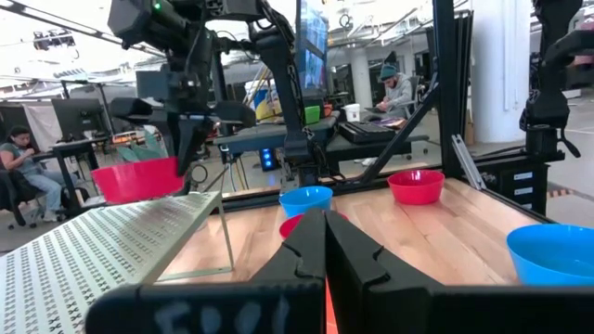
From the hand's current position, the red bowl located at (145, 180) is to the left.
The red bowl located at (145, 180) lies ahead of the gripper tips, along the gripper axis, by 25.5 cm.
